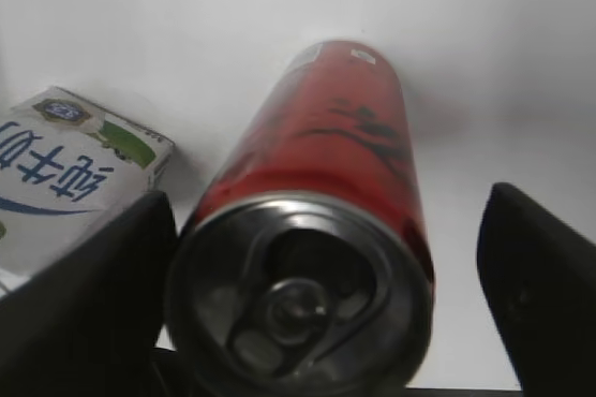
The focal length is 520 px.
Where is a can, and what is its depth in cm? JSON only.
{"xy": [302, 277], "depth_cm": 9.9}
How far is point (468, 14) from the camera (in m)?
0.217
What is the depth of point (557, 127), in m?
0.227
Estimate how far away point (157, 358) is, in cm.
28.7
